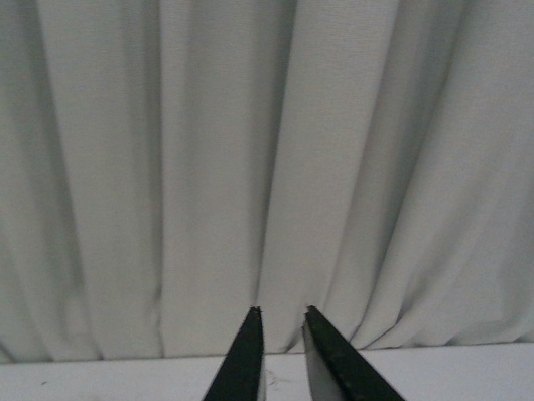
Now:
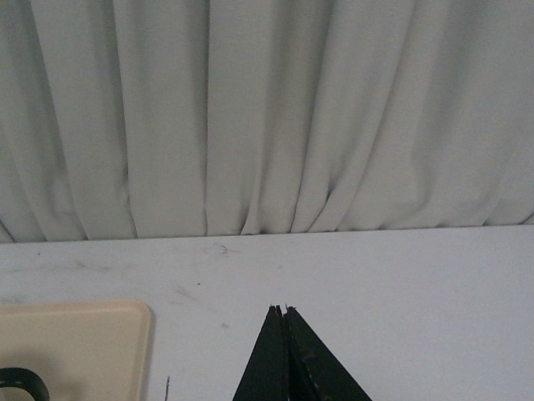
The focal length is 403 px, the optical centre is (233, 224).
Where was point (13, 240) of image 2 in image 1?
[13, 360]
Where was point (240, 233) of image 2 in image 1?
[288, 351]
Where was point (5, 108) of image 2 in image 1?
[13, 227]
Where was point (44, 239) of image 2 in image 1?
[51, 359]
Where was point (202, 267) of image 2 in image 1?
out of view
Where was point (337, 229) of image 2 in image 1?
[401, 345]
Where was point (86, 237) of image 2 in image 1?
[102, 357]
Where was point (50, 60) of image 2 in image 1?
[75, 173]
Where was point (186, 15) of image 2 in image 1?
[251, 119]
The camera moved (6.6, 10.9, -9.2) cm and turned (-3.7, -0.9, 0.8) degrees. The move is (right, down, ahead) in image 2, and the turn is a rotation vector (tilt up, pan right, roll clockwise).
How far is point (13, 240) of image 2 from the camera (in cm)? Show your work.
Same point in image 1: (13, 360)
Lens distortion: small
Corrected for the turn = (13, 360) rotated by (3.7, 0.9, -0.8) degrees = (27, 334)
Shift in y = 334 - 240 = 94 px
Pixels from centre = 334 - 224 = 110 px
Depth = (focal length * move down - pixels from centre * move ahead) / shift = (403 * 10.9 - 110 * (-9.2)) / 94 = (4392.7 - (-1012)) / 94 = 5404.7 / 94 = 57.5 cm
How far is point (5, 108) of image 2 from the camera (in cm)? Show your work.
Same point in image 1: (13, 227)
Lens distortion: small
Corrected for the turn = (13, 227) rotated by (3.7, 0.9, -0.8) degrees = (21, 204)
Shift in y = 204 - 108 = 96 px
Pixels from centre = 204 - 224 = -20 px
Depth = (focal length * move down - pixels from centre * move ahead) / shift = (403 * 10.9 - (-20) * (-9.2)) / 96 = (4392.7 - 184) / 96 = 4208.7 / 96 = 43.8 cm
